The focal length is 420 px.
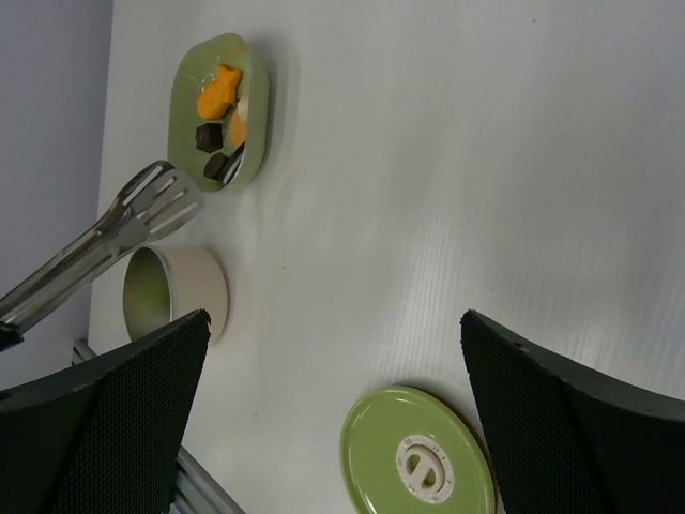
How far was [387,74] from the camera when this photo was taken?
29.8cm

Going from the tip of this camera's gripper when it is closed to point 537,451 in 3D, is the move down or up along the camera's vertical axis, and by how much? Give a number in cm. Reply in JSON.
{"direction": "down", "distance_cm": 2.0}

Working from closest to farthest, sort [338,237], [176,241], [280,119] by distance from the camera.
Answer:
[338,237] < [280,119] < [176,241]

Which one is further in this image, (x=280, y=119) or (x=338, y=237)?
(x=280, y=119)

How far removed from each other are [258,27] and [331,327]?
0.958 feet

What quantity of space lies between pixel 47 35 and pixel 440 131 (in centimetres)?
68.6

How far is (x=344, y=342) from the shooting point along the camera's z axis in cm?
32.8

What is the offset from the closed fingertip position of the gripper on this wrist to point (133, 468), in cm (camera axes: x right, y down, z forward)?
(-4.6, 2.9, -5.0)

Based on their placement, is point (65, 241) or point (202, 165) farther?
point (65, 241)

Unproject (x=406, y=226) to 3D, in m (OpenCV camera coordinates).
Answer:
(0.044, -0.024, 0.289)

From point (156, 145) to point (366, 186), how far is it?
357mm

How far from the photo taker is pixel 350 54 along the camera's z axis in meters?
0.32

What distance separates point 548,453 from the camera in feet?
0.27

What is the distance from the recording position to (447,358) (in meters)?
0.27

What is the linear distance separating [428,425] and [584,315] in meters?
0.12

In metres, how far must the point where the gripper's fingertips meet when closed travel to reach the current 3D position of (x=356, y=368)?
0.18

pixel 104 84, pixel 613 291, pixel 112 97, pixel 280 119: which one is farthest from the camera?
pixel 104 84

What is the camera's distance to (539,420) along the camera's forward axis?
0.09 metres

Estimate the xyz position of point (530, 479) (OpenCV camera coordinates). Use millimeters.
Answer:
(42, 48, 92)

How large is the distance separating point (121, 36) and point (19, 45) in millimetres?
153

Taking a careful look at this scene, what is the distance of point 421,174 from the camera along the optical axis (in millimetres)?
281

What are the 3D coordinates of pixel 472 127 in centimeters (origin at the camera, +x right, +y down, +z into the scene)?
(8.0, -8.2, 25.7)

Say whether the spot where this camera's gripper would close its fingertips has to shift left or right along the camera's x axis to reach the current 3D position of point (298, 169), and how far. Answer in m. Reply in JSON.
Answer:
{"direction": "left", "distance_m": 0.034}

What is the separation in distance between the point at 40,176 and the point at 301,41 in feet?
1.82

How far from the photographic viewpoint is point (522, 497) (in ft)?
0.31

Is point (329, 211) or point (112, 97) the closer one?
point (329, 211)

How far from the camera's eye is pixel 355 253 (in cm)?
32.0
